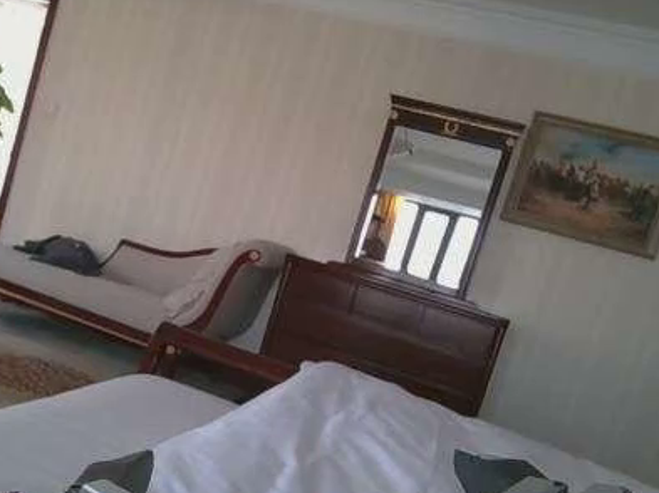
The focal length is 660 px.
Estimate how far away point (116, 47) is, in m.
4.074
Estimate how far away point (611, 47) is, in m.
3.375
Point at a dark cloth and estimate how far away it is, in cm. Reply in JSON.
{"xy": [62, 252], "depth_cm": 382.7}
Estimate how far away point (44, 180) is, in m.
4.222
